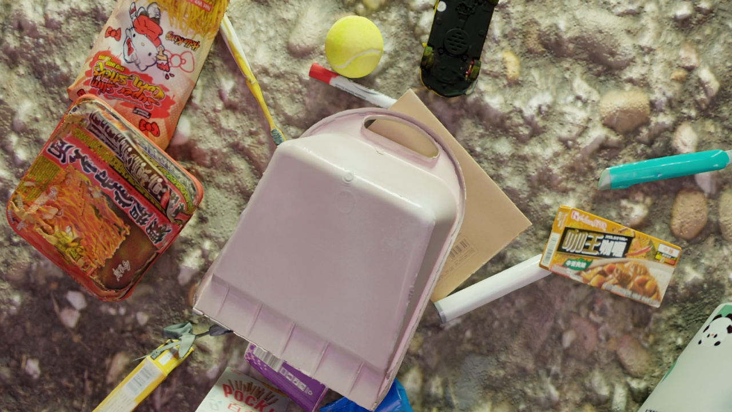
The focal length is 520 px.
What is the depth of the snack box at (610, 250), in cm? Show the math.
Opposite edges: (549, 234), (670, 278)
True span: about 14.6 cm
Apparent span = sqrt((670 - 549)^2 + (278 - 234)^2) = 129 px
Depth = focal length * true span / apparent span = 520 * 14.6 / 129 = 58.9 cm
